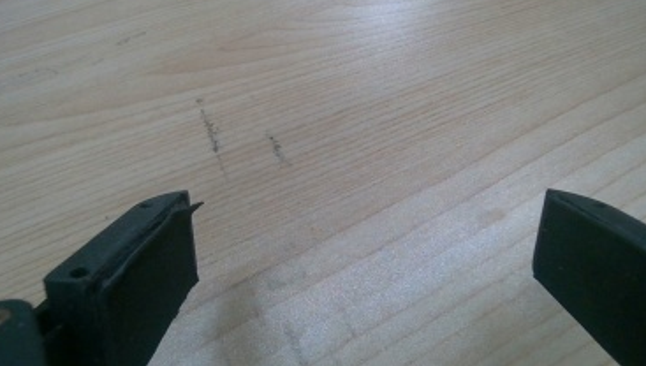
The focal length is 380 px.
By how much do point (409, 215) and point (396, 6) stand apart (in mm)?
111

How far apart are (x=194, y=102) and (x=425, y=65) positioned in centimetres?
9.8

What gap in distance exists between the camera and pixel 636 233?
6.9 centimetres

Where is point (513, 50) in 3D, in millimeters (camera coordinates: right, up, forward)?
(83, 58, 166)

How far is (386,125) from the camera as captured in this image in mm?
148

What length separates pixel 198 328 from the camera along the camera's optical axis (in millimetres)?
112

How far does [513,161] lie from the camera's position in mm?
138

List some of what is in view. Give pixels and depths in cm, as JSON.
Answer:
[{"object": "table", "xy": [344, 80], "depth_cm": 16.1}]

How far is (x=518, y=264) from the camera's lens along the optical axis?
0.118 meters

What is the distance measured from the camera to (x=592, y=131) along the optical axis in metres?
0.143

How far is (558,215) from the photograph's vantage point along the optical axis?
0.281 feet

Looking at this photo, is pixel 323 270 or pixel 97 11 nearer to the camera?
pixel 323 270

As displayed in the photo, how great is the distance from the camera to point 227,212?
0.131 metres

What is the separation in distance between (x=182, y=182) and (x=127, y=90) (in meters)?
0.056

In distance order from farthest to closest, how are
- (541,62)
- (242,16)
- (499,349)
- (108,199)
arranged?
(242,16) > (541,62) > (108,199) > (499,349)

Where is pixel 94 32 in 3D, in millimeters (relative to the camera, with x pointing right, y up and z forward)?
(-110, 73, 183)

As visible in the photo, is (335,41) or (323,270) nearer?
(323,270)

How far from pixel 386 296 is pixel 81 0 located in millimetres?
210
